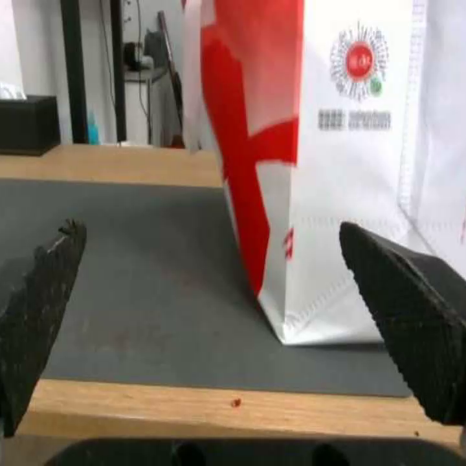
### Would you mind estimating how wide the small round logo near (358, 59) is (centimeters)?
4.4 centimeters

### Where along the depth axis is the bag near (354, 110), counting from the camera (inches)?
10.2 inches

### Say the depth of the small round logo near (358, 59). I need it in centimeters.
25.1 centimeters

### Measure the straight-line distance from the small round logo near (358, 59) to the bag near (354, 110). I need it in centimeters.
3.0 centimeters

